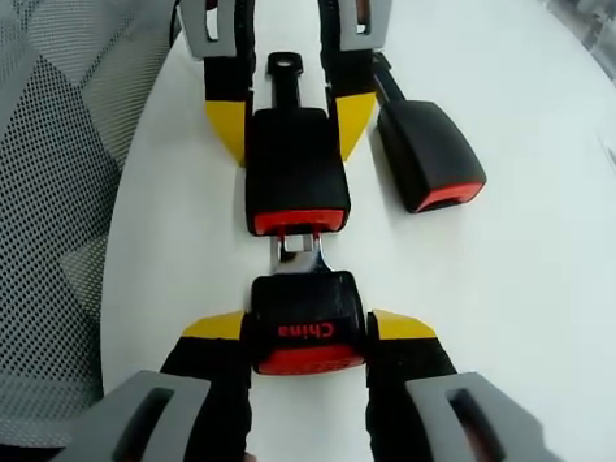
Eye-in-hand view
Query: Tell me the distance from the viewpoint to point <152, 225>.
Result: 14.7 cm
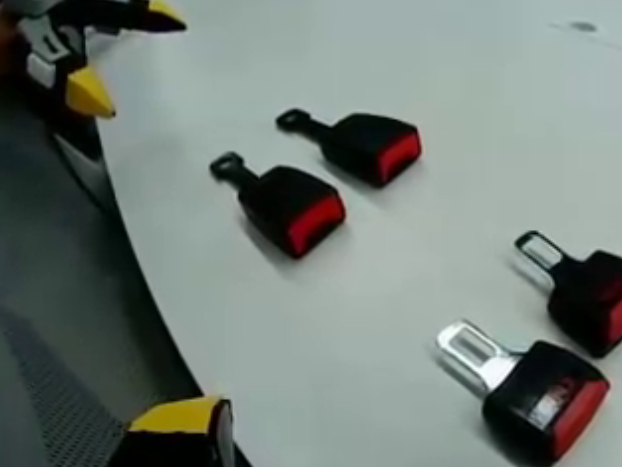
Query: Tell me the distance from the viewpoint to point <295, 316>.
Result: 26.6 cm
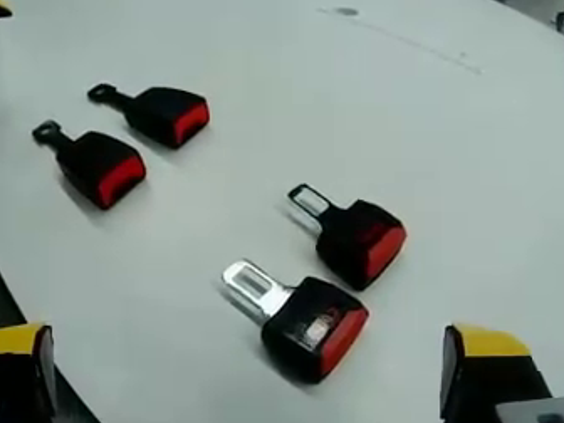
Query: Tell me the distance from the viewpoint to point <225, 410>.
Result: 18.3 cm
